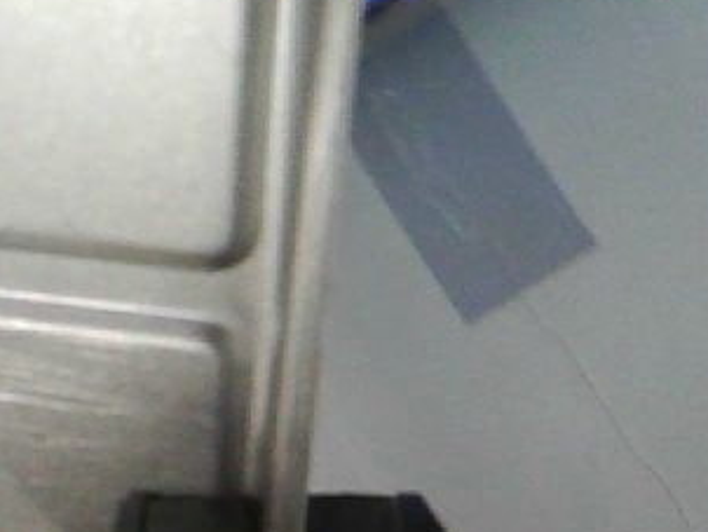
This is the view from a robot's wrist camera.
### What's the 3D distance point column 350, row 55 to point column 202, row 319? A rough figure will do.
3 cm

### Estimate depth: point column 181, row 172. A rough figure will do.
11 cm

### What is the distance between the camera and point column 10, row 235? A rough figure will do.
11 cm

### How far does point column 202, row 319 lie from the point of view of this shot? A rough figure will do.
11 cm

